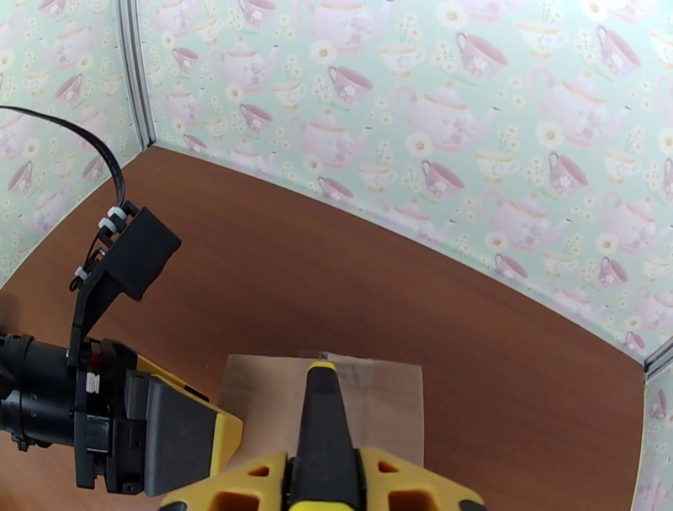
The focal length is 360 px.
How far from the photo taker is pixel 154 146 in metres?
0.65

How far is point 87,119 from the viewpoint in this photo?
1.702 feet

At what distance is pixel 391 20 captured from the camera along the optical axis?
0.34m

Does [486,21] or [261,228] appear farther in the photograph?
[261,228]

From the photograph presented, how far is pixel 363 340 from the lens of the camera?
424 mm

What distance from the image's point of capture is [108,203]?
0.54 meters

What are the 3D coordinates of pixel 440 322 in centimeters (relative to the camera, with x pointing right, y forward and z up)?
(15.2, 44.9, -5.3)

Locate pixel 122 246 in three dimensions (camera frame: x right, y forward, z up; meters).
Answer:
(-0.106, 0.163, 0.018)

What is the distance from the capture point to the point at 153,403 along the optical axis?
138 millimetres

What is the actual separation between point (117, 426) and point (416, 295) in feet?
1.34

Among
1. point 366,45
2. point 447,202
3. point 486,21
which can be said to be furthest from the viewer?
point 447,202

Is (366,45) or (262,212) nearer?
(366,45)

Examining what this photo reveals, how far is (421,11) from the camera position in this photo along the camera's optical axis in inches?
12.40

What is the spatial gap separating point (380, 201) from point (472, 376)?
311mm

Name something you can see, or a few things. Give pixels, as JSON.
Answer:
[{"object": "yellow-and-black utility knife", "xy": [324, 412]}]

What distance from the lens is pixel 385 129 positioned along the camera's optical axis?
46.6 cm

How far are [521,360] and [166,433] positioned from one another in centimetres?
44.6

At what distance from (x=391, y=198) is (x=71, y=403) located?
0.51 m
